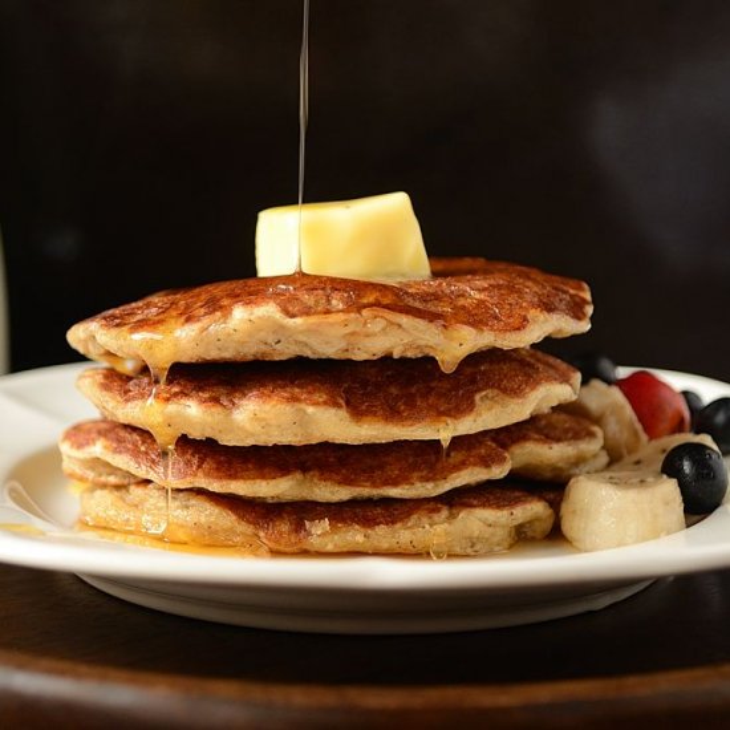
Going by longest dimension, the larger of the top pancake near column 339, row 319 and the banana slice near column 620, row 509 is the top pancake.
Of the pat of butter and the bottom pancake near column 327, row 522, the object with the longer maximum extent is the bottom pancake.
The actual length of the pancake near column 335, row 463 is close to 12cm.
